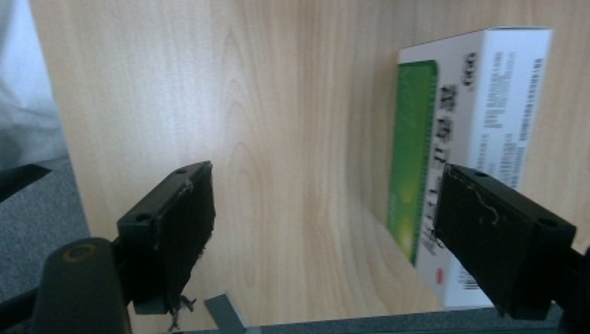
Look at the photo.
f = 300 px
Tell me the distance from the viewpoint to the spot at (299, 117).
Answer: It's 223 millimeters away.
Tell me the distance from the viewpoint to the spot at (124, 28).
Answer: It's 200 millimeters away.
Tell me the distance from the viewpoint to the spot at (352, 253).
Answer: It's 259 millimeters away.
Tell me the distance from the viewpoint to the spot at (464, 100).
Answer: It's 144 millimeters away.
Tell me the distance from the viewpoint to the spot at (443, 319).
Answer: It's 1011 millimeters away.
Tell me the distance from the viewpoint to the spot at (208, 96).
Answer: It's 215 millimeters away.
